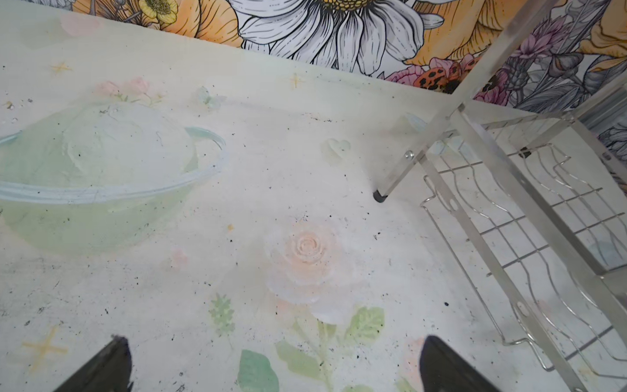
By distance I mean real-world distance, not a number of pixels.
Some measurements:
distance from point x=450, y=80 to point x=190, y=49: 466 millimeters
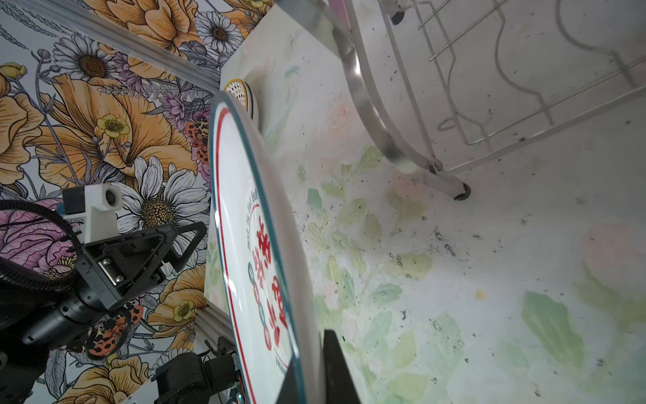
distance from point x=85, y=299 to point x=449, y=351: 400 millimeters
